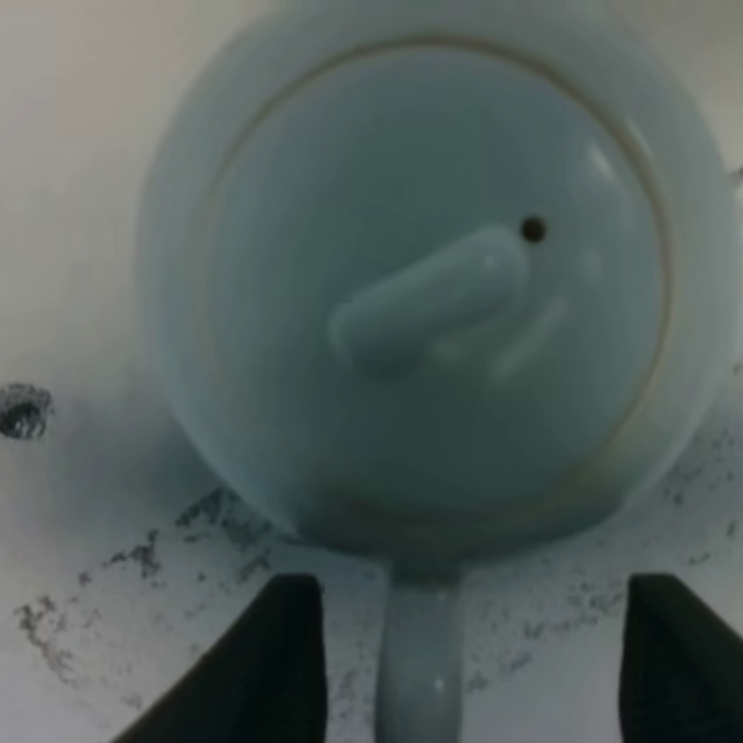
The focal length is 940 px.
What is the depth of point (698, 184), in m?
0.163
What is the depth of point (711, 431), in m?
0.170
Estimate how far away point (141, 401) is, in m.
0.167
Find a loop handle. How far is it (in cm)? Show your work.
Location: (420, 667)
Endpoints: (378, 662), (462, 662)
Span in pixels = 462 - 378 = 84 px
Actual span ≈ 1.6 cm
Depth = focal length × actual span / span in pixels = 940 × 1.6 / 84 = 17.9 cm
